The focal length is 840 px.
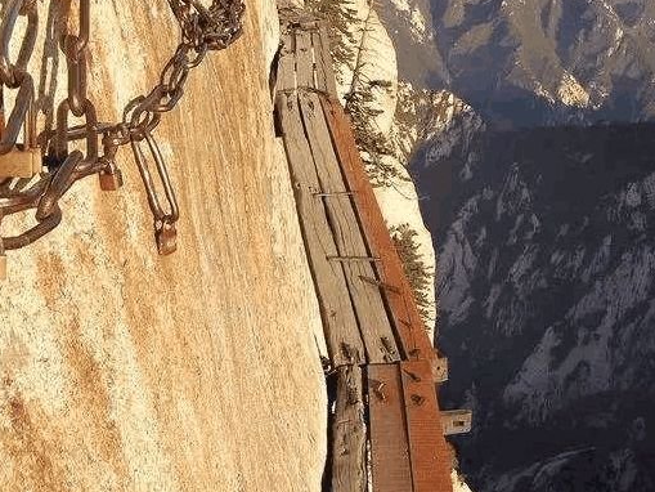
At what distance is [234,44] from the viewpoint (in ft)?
25.8

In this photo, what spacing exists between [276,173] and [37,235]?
6456mm

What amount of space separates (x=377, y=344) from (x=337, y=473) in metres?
1.55

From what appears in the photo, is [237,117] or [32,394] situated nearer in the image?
[32,394]

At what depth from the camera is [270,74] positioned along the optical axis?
36.5 ft

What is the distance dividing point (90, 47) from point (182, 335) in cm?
169

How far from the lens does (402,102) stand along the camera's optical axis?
133 ft

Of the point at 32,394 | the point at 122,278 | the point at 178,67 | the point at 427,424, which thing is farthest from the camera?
the point at 427,424

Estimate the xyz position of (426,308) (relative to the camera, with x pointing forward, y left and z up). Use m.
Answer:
(26.15, -3.09, -1.95)

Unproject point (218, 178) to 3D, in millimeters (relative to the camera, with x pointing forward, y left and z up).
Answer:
(6501, 841, 521)

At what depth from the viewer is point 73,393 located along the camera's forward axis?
12.2 ft

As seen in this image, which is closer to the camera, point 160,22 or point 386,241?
point 160,22

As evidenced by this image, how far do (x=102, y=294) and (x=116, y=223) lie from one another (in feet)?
1.30

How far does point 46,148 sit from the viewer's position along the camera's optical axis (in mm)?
3667

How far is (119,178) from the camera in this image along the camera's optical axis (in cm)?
410

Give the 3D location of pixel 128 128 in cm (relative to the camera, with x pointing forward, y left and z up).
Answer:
(425, 100, 59)

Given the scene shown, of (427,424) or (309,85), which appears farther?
(309,85)

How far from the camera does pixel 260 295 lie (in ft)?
24.2

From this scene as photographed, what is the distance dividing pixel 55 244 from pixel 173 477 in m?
1.46

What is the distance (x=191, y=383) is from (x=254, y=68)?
4.92m

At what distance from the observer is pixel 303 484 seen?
25.3 ft

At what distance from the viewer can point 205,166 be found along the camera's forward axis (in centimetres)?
610

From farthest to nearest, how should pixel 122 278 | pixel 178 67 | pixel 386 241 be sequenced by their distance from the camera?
1. pixel 386 241
2. pixel 178 67
3. pixel 122 278
